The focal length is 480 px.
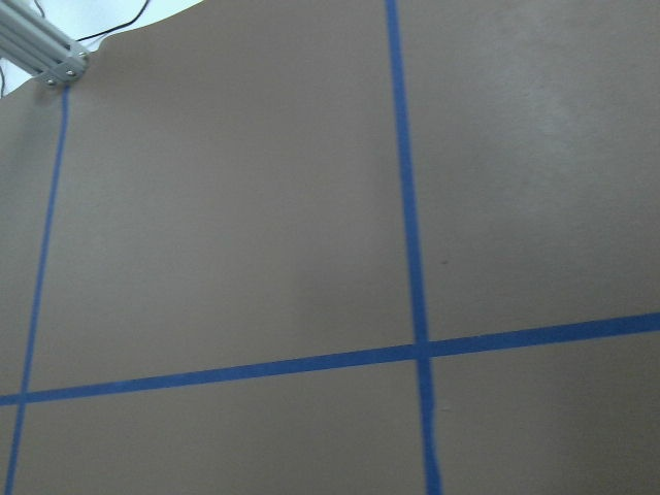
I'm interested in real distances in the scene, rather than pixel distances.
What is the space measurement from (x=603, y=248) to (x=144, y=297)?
36.5cm

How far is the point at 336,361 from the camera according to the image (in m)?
0.338

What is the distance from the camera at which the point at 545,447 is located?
272mm

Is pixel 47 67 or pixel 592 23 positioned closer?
pixel 592 23

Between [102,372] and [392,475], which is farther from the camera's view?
[102,372]

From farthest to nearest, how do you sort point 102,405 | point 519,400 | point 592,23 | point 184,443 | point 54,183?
point 54,183, point 102,405, point 184,443, point 592,23, point 519,400

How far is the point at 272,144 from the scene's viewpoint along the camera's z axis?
417 mm

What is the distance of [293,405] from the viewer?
1.123 ft

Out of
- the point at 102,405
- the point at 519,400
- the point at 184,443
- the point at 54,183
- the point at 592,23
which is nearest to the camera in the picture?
the point at 519,400

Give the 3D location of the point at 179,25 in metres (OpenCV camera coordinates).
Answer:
(-0.164, -0.240, 0.517)

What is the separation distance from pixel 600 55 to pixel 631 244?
134 mm

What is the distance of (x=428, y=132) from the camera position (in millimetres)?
357

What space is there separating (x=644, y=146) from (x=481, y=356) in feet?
0.539

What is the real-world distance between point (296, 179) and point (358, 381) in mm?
170

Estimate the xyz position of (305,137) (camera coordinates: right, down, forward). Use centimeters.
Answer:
(-2.1, -9.2, 40.4)

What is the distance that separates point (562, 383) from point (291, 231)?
21.9cm

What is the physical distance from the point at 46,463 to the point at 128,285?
17.3 centimetres

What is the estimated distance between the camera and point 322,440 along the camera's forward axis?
0.326m

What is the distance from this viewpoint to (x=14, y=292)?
0.509 meters

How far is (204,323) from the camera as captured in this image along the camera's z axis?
395 mm

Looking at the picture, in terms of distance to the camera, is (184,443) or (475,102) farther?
(184,443)

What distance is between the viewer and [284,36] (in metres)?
0.448

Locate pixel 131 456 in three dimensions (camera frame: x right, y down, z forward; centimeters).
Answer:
(-16.3, 17.2, 38.8)
